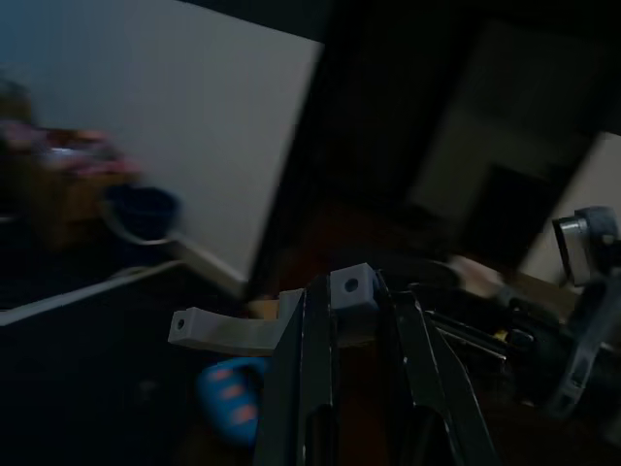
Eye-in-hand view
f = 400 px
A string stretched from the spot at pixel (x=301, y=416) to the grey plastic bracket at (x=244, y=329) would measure 2.6 in.
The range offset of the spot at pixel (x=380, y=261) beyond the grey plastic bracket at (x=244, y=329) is 18.4 in.
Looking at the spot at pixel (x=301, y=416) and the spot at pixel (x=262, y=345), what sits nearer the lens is the spot at pixel (x=301, y=416).
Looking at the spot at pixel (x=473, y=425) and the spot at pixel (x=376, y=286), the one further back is the spot at pixel (x=376, y=286).
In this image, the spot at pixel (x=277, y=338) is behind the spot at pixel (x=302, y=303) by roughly 1.0 in.
